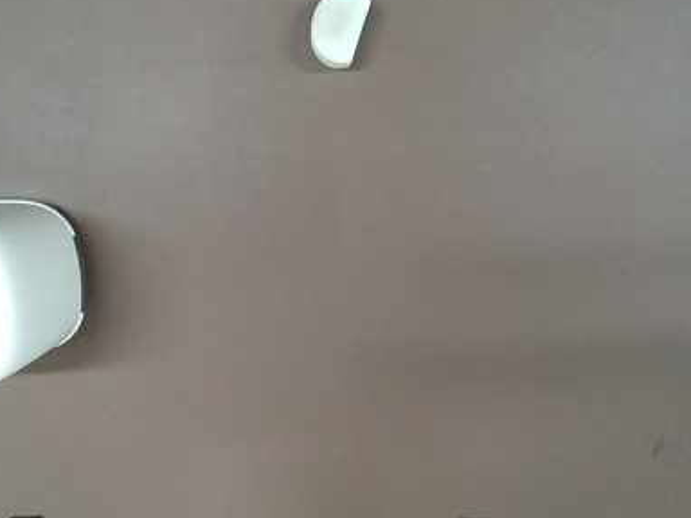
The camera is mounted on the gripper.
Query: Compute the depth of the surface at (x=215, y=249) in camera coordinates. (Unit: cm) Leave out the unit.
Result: 62.9
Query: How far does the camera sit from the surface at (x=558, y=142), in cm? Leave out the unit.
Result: 63.6
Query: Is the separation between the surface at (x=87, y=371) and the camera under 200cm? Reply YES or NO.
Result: YES
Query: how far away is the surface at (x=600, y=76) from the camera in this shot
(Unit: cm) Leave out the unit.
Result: 63.1
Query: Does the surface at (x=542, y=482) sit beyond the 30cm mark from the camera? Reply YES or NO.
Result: YES
